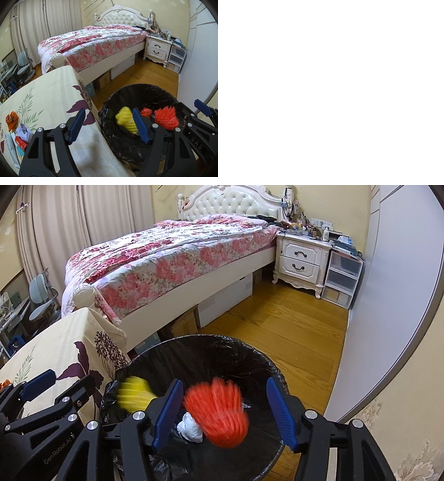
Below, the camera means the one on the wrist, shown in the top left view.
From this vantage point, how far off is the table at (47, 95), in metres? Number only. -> 0.187
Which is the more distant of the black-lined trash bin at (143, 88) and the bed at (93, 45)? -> bed
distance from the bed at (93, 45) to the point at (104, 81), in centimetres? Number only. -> 51.7
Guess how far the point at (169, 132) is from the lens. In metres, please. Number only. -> 0.062
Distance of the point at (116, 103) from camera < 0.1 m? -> No.
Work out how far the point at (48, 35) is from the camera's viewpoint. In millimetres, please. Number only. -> 1678
